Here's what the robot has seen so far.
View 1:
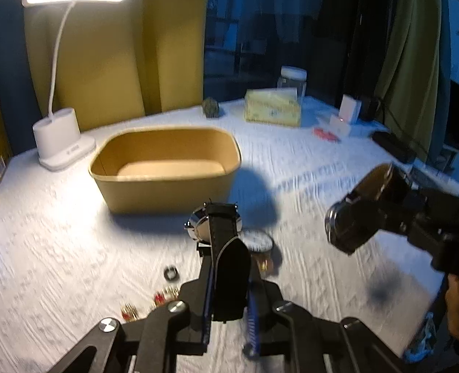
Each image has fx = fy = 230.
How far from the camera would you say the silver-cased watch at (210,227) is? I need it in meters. 0.13 metres
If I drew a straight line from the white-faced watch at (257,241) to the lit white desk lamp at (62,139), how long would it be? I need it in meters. 0.37 metres
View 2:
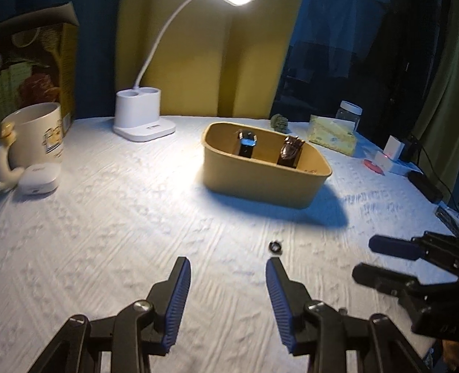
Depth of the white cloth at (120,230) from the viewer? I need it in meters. 0.19 metres
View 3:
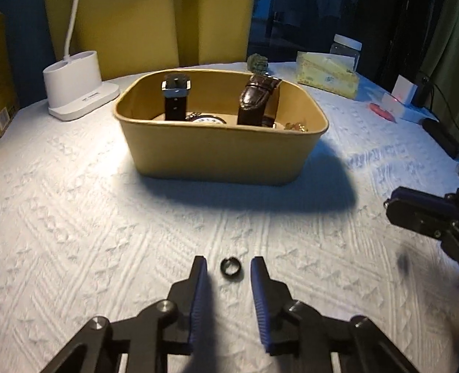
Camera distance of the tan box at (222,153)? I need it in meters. 0.15 metres
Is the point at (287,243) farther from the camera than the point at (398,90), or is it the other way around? The point at (398,90)
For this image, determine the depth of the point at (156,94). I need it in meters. 0.21 metres
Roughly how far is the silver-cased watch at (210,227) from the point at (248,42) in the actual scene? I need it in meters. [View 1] 1.29 metres
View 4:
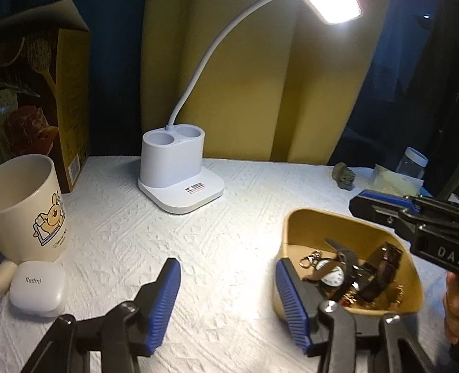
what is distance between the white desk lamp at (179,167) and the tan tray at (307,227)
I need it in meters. 0.17 metres
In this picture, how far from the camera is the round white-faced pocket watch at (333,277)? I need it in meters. 0.21 metres
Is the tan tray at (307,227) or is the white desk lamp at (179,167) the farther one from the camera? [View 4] The white desk lamp
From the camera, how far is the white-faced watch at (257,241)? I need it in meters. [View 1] 0.21 metres
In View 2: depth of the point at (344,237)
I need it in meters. 0.25 metres
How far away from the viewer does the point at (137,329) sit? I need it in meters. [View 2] 0.06 metres
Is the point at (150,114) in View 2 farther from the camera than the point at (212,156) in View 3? Yes
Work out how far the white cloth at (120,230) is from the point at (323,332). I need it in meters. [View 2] 0.19 metres
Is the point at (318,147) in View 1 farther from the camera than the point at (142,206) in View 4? Yes
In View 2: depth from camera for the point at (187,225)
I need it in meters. 0.22 metres
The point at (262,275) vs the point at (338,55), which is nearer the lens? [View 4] The point at (262,275)
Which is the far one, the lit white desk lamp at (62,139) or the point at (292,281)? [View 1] The lit white desk lamp at (62,139)
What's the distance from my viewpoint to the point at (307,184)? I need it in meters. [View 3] 0.19 metres
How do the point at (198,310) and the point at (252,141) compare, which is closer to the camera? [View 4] The point at (198,310)
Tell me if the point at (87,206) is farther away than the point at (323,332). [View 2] Yes
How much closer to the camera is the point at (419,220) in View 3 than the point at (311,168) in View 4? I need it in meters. 0.35 metres
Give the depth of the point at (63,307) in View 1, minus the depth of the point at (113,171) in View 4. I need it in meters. -0.18 metres
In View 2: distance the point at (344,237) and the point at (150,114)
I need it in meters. 0.38 metres
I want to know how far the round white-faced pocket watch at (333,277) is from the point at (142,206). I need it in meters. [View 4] 0.24 metres
